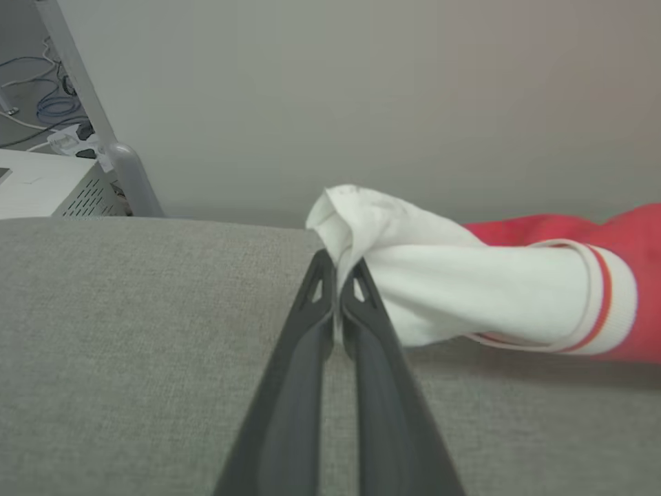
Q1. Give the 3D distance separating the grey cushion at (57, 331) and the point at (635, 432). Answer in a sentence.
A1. The direct distance between the grey cushion at (57, 331) and the point at (635, 432) works out to 293 mm.

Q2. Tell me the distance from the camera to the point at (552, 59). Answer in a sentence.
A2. The point at (552, 59) appears at a camera distance of 284 mm.

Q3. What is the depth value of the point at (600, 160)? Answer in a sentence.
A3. The point at (600, 160) is at a depth of 356 mm.

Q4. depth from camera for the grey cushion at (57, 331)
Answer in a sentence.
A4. Relative to the camera, the grey cushion at (57, 331) sits at a depth of 166 mm.

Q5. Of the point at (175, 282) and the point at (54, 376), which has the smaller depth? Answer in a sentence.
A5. Comparing the point at (175, 282) and the point at (54, 376), the smaller distance from the camera belongs to the point at (54, 376).

